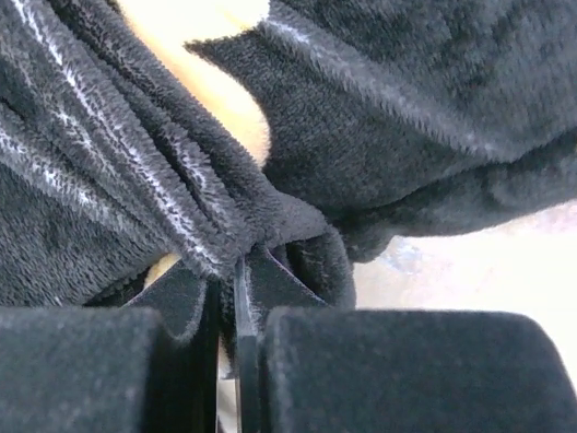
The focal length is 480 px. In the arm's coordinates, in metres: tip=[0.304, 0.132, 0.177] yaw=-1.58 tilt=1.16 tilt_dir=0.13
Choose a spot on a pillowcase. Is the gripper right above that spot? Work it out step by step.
Pillowcase: at (34, 127)
Going straight down, the gripper lands at: (227, 227)
Offset right in the picture ~ -0.032 m
Offset up in the picture ~ 0.019 m
Picture right, in the arm's axes = (cos(yaw), sin(yaw)) = (cos(-1.58), sin(-1.58)) = (-0.009, -1.000)
Picture up, in the arm's axes = (-sin(yaw), cos(yaw)) = (1.000, -0.009)
Move = offset right * picture right + offset up * picture up = -0.032 * (-0.009, -1.000) + 0.019 * (1.000, -0.009) = (0.019, 0.032) m
Goal = tip + move = (0.304, 0.132) + (0.019, 0.032) = (0.323, 0.164) m
Length of the move = sqrt(0.019**2 + 0.032**2) = 0.037 m
Lined up (within 0.02 m)? 0.037 >= 0.02, so no
